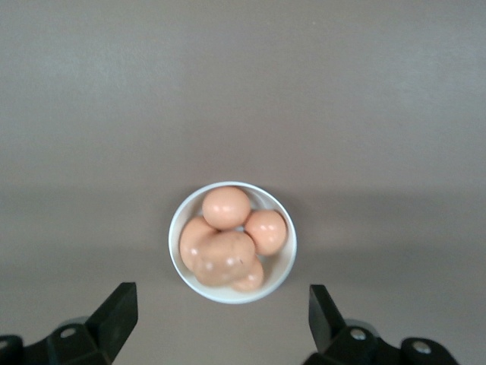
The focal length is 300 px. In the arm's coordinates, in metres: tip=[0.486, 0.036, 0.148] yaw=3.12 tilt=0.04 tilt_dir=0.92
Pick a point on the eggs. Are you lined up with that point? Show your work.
Eggs: pixel (227, 243)
Where the gripper would land: (233, 240)
Offset right in the image ≈ -0.005 m
Offset up in the image ≈ -0.002 m
Image right, in the arm's axes = (cos(yaw), sin(yaw)) = (cos(3.12), sin(3.12)) = (-1.000, 0.022)
Image up, in the arm's axes = (-sin(yaw), cos(yaw)) = (-0.022, -1.000)
Move = offset right × image right + offset up × image up = -0.005 × (-1.000, 0.022) + (-0.002) × (-0.022, -1.000) = (0.005, 0.002) m
Goal = tip + move = (0.486, 0.036) + (0.005, 0.002) = (0.491, 0.038) m
Distance to move = √(0.005² + 0.002²) = 0.005 m
Lined up (within 0.02 m)? 0.005 < 0.02, so yes
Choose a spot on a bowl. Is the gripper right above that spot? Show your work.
Bowl: pixel (288, 261)
Where the gripper would land: (233, 240)
Offset right in the image ≈ 0.051 m
Offset up in the image ≈ -0.032 m
Image right, in the arm's axes = (cos(yaw), sin(yaw)) = (cos(3.12), sin(3.12)) = (-1.000, 0.022)
Image up, in the arm's axes = (-sin(yaw), cos(yaw)) = (-0.022, -1.000)
Move = offset right × image right + offset up × image up = 0.051 × (-1.000, 0.022) + (-0.032) × (-0.022, -1.000) = (-0.050, 0.033) m
Goal = tip + move = (0.486, 0.036) + (-0.050, 0.033) = (0.436, 0.069) m
Distance to move = √((-0.050)² + 0.033²) = 0.060 m
Lined up (within 0.02 m)? 0.060 ≥ 0.02, so no
